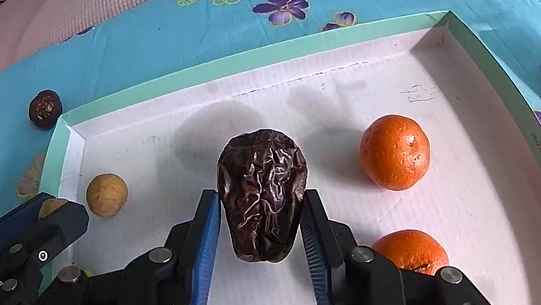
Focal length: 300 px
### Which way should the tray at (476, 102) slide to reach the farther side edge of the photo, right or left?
left

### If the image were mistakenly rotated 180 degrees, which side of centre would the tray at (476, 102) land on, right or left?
left

